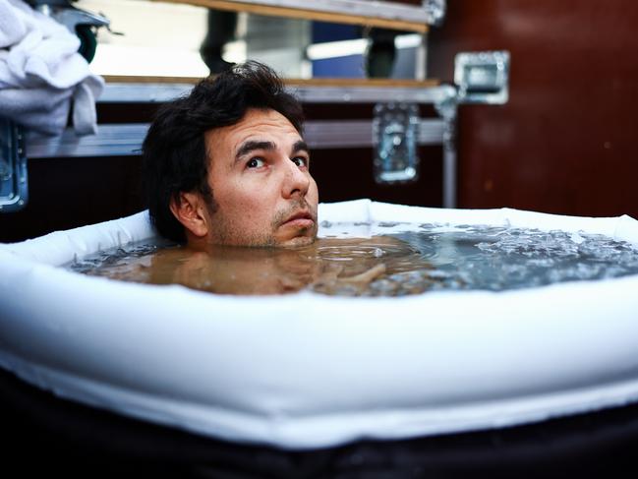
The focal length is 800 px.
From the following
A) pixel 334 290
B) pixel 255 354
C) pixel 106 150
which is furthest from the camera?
pixel 106 150

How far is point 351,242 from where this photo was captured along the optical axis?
7.32ft

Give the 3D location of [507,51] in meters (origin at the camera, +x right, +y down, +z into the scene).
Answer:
(0.89, -0.88, 3.78)

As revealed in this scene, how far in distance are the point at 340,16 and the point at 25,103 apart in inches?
66.2

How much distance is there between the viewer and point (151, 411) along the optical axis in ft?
4.11

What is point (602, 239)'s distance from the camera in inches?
83.3

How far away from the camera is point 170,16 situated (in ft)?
11.4

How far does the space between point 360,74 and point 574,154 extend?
5.52 ft

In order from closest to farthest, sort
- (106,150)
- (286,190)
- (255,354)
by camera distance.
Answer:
(255,354) → (286,190) → (106,150)

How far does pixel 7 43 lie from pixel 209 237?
73cm

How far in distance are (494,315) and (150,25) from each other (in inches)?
111

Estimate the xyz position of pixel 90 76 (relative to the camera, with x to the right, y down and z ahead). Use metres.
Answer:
(-0.65, -0.46, 2.27)

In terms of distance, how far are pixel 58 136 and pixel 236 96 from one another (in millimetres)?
606

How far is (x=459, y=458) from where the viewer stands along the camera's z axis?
1.17 m

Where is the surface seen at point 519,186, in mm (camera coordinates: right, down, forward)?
(948, -251, 3795)

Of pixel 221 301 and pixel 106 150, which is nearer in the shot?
pixel 221 301

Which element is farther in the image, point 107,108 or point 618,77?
point 618,77

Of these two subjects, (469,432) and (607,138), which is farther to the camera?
(607,138)

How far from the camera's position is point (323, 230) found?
8.29 feet

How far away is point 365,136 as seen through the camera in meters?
3.50

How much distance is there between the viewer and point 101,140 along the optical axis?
2625 mm

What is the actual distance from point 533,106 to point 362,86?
844 mm

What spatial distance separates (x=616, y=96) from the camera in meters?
3.32
